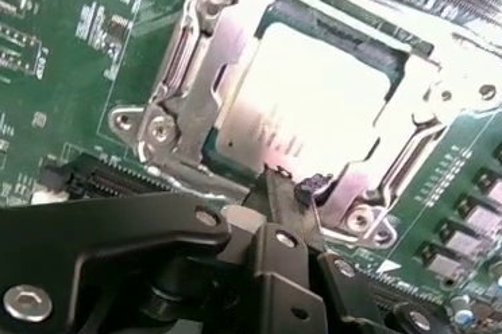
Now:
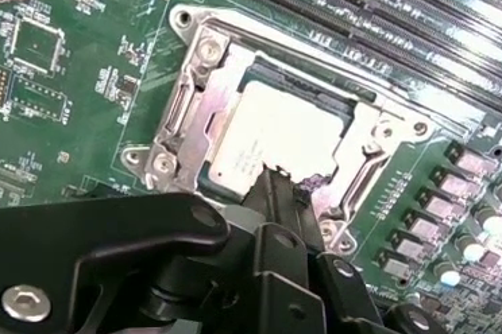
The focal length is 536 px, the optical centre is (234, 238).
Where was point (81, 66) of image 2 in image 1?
[58, 2]
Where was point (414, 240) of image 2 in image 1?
[469, 233]
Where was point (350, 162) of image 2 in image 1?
[395, 133]
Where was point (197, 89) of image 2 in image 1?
[203, 34]
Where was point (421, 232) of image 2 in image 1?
[479, 223]
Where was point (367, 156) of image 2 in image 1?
[417, 127]
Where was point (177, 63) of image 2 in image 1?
[179, 1]
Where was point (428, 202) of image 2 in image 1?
[490, 187]
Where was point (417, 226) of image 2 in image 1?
[475, 216]
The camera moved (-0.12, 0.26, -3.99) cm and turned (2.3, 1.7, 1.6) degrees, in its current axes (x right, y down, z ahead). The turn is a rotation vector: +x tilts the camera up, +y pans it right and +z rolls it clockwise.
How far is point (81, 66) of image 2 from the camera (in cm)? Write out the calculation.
In image 1: (58, 2)
Lens distortion: small
Corrected for the turn = (58, 2) rotated by (-2.3, -1.7, -1.6) degrees = (37, 30)
Parallax in x = 37 − 81 = -44 px
Pixels from centre = 37 − 234 = -197 px
Depth = (focal length × move right − pixels from centre × move ahead) / parallax = (536 × (-0.12) − (-197) × (-3.99)) / (-44) = (-64.32 − 786.03) / (-44) = -850.35 / (-44) = 19.3 cm
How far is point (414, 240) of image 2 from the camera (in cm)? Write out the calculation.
In image 1: (469, 233)
Lens distortion: small
Corrected for the turn = (469, 233) rotated by (-2.3, -1.7, -1.6) degrees = (450, 248)
Parallax in x = 450 − 414 = 36 px
Pixels from centre = 450 − 234 = 216 px
Depth = (focal length × move right − pixels from centre × move ahead) / parallax = (536 × (-0.12) − 216 × (-3.99)) / 36 = (-64.32 − (-861.84)) / 36 = 797.52 / 36 = 22.2 cm
